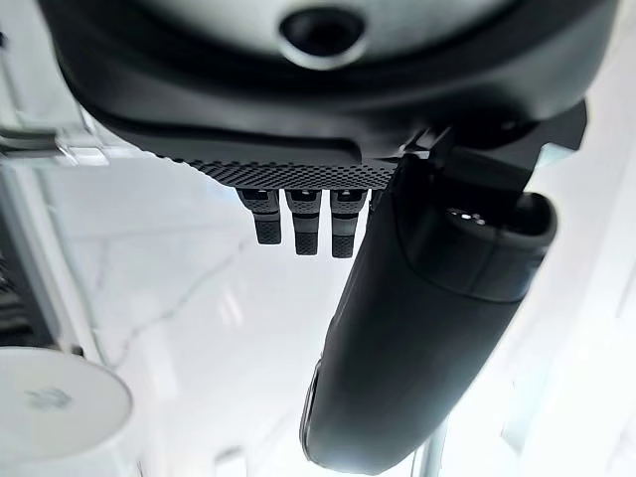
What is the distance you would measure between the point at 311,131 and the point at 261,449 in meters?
0.959

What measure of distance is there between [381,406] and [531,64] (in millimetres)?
83

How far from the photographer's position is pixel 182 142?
0.067 metres

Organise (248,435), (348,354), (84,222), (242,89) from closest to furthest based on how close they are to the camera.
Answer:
(242,89)
(348,354)
(84,222)
(248,435)

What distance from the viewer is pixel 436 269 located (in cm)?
6.6

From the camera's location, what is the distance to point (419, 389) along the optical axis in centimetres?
8.0

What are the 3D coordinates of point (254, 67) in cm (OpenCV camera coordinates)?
(-1.4, -3.3, 5.4)

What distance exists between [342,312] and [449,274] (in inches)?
1.31

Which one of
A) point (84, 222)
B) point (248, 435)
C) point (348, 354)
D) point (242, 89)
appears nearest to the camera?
point (242, 89)

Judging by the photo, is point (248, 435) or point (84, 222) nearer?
point (84, 222)

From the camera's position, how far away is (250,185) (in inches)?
4.01

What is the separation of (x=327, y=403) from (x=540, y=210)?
7.6 cm

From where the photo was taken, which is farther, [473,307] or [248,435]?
[248,435]

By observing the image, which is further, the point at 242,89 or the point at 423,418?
the point at 423,418

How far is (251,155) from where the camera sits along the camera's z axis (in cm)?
7.3

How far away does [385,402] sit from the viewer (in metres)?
0.082

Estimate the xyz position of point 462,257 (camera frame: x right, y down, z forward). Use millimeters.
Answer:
(27, 1, 63)

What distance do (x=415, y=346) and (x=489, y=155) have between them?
46mm

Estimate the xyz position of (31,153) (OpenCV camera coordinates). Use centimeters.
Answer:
(-31.0, -10.1, 30.8)

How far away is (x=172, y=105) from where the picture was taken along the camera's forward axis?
5.9 cm

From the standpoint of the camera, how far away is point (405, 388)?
0.262 ft

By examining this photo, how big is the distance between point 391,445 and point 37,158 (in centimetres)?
42.9

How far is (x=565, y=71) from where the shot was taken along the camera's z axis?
0.049 metres
